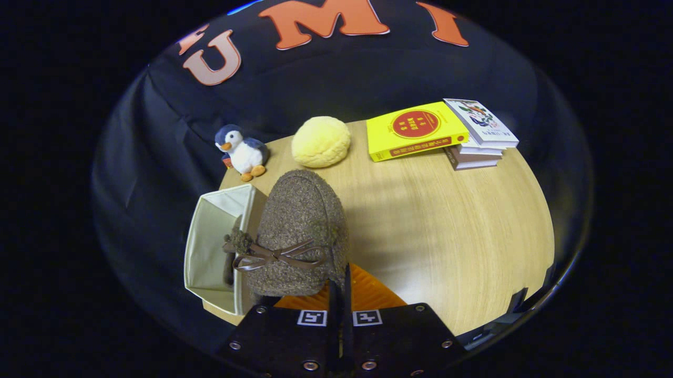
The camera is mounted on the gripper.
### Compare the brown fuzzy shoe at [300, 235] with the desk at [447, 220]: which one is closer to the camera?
The brown fuzzy shoe.

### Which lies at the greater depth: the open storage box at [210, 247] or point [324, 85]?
Point [324, 85].

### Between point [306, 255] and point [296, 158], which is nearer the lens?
Point [306, 255].

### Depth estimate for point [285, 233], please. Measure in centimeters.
12 centimeters.

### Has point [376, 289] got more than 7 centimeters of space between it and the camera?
Yes.

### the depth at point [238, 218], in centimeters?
41 centimeters.

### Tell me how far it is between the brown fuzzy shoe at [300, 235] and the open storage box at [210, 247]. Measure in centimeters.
37 centimeters.

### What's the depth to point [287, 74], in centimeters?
44 centimeters.

